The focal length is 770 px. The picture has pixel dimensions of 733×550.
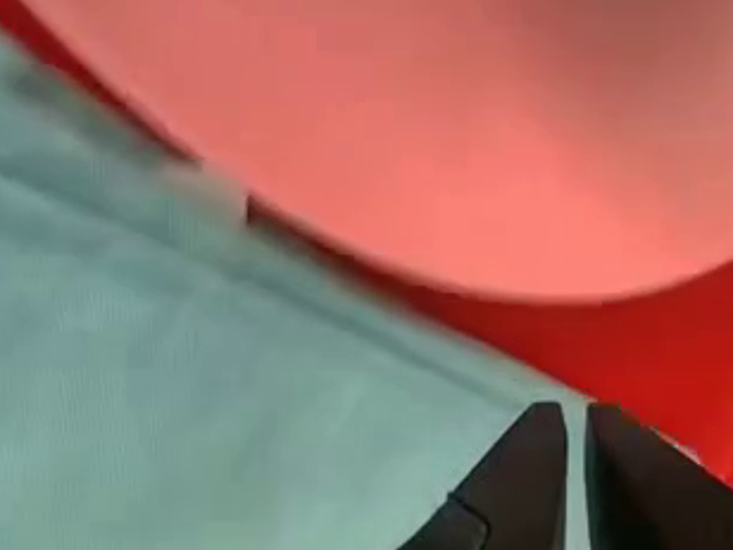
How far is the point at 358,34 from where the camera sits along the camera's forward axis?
12.7cm

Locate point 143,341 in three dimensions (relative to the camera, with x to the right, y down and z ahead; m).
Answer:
(-0.032, 0.010, 0.122)

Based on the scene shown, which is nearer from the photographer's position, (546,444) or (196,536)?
(546,444)

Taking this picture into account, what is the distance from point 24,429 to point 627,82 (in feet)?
0.40

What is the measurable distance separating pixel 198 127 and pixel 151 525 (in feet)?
0.21

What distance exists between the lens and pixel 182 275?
12.2 cm

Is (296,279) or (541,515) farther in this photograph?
(296,279)

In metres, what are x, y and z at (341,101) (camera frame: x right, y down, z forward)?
(-0.003, -0.027, 0.126)

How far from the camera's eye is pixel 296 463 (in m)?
0.14

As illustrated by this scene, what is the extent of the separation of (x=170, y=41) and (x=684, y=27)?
102mm

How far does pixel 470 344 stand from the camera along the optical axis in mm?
150

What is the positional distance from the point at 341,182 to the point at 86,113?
1.42 inches

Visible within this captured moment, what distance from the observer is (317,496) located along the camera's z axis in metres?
0.14

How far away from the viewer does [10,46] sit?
11.3 cm

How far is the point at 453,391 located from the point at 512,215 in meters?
0.04

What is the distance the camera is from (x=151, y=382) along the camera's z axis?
123 millimetres

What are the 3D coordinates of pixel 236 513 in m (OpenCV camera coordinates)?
(-0.022, 0.041, 0.136)

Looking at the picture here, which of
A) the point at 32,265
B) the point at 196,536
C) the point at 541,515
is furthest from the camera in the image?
the point at 196,536

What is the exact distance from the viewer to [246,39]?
11.9 cm

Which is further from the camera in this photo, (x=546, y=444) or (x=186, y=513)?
(x=186, y=513)

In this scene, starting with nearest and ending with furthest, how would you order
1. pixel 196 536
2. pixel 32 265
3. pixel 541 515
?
pixel 541 515, pixel 32 265, pixel 196 536

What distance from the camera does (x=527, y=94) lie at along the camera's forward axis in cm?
14.1

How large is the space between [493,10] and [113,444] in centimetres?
9.5
